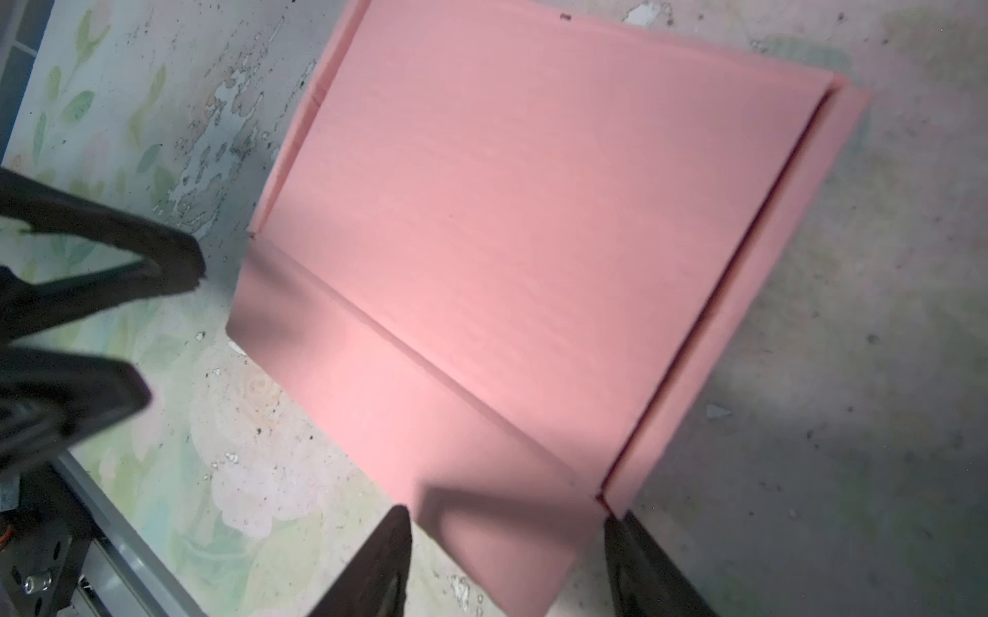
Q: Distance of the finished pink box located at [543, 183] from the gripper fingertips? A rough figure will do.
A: 87mm.
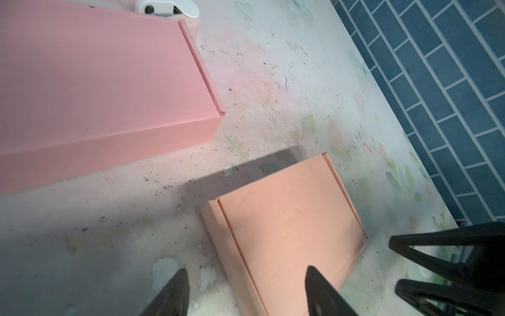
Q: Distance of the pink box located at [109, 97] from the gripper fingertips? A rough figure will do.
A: 137mm.
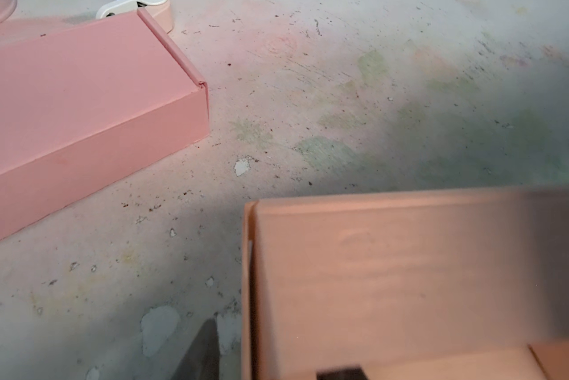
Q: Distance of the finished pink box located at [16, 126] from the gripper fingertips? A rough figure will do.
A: 165mm.
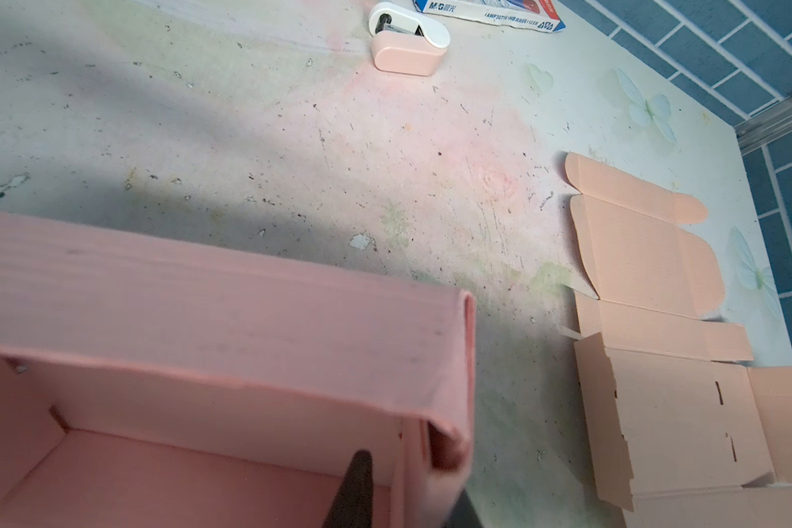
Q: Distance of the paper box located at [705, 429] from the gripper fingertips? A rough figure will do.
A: 363mm.
